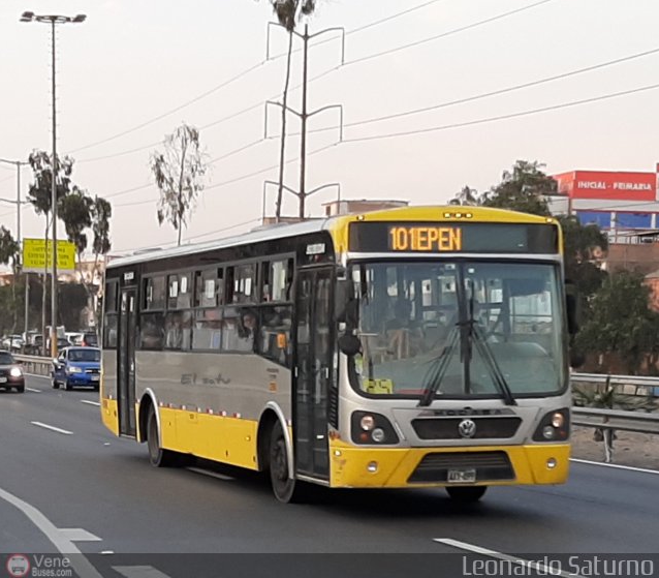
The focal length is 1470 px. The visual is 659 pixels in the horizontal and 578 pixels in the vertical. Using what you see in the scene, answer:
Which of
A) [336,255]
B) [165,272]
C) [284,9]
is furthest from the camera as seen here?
[284,9]

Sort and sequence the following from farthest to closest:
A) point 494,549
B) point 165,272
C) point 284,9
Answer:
point 284,9 > point 165,272 > point 494,549

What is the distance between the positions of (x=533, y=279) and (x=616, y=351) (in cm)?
5899

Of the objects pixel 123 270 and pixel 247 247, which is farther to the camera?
pixel 123 270

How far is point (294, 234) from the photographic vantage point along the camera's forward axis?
14906 millimetres

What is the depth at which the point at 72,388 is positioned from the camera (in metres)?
48.0

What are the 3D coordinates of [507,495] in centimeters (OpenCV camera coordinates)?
(193, 224, 1592)

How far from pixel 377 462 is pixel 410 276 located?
1.75 metres

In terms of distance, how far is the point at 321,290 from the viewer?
555 inches

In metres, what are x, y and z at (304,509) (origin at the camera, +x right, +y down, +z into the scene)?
(-0.25, 2.17, 14.53)

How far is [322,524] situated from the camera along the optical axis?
13.3 meters

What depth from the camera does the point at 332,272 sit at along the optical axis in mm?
13812

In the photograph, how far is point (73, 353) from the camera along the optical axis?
160 ft

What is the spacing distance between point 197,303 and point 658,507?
614cm

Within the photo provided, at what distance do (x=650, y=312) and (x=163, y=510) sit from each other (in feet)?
195

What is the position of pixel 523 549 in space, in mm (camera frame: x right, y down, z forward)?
(1523, 2047, 11570)

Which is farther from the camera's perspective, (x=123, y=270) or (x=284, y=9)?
(x=284, y=9)

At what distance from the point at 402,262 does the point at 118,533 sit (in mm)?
3544

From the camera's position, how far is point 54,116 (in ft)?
220

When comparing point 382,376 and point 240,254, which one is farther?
point 240,254

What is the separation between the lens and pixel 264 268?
1573 centimetres

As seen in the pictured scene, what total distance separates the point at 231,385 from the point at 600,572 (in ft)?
22.4

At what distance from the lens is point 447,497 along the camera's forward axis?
15602 millimetres
